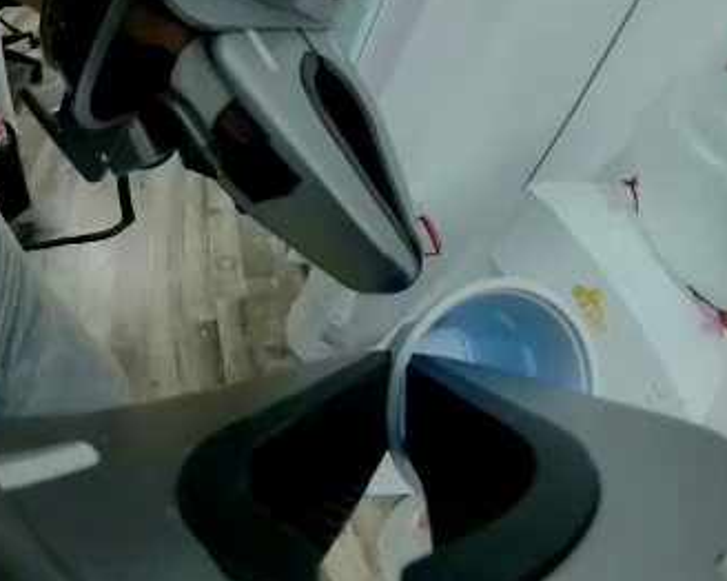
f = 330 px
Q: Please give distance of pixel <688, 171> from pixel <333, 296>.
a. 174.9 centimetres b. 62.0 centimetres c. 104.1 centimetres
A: b.
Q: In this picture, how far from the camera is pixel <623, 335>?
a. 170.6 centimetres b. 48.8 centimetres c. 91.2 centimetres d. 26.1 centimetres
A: d.
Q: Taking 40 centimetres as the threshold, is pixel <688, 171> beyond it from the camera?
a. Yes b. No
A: b.
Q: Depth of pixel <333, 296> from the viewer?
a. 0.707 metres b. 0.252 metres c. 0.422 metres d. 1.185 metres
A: a.
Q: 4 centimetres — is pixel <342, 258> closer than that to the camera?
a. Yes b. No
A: b.
